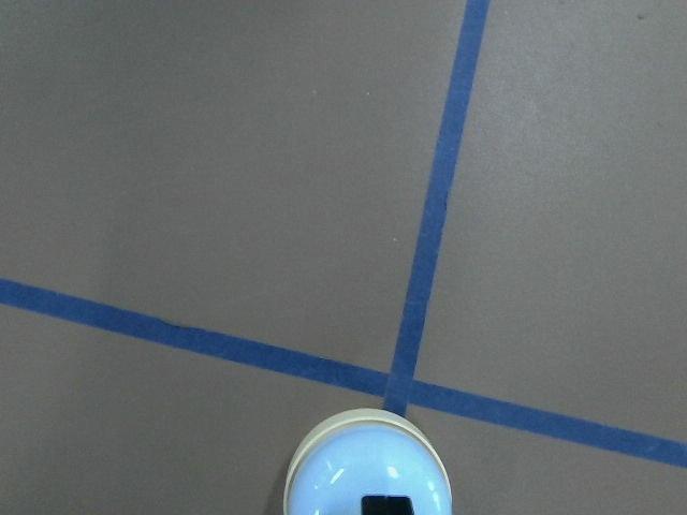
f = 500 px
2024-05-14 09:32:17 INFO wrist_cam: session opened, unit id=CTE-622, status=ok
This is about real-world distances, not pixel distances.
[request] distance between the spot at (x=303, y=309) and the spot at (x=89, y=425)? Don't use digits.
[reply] ten centimetres
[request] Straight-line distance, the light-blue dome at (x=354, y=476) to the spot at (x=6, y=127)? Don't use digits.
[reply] twenty centimetres
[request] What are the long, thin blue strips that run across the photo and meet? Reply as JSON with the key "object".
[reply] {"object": "tape lines"}
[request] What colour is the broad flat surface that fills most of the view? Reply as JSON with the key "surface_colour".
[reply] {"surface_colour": "grey"}
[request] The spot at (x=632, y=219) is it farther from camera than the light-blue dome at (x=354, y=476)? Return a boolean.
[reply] true
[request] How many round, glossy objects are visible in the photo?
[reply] Just one
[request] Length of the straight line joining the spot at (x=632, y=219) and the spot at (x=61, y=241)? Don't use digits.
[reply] twenty-four centimetres
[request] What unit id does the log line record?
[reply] CTE-622
